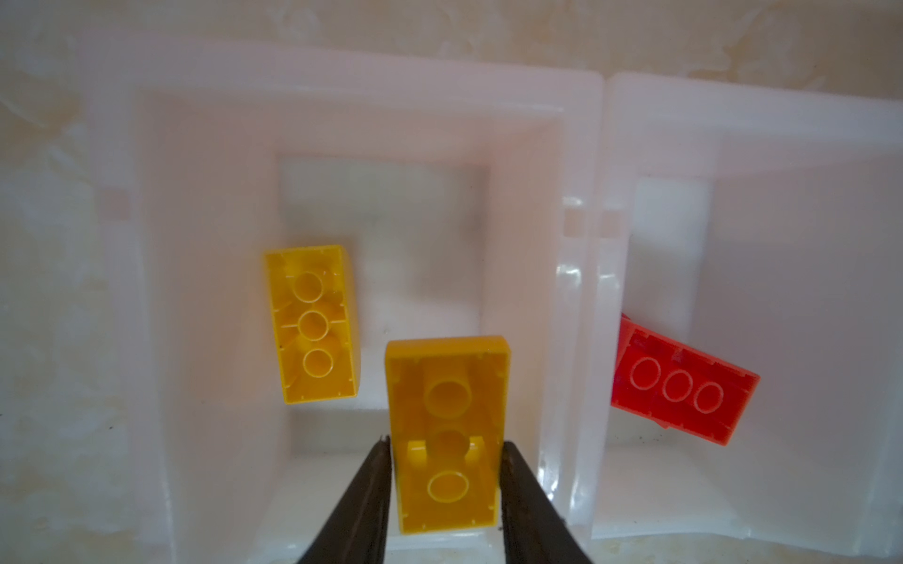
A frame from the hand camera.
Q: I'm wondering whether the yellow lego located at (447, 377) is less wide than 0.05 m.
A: Yep
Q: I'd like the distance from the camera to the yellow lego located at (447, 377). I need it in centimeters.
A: 8.3 cm
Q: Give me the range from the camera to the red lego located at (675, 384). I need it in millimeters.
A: 129 mm
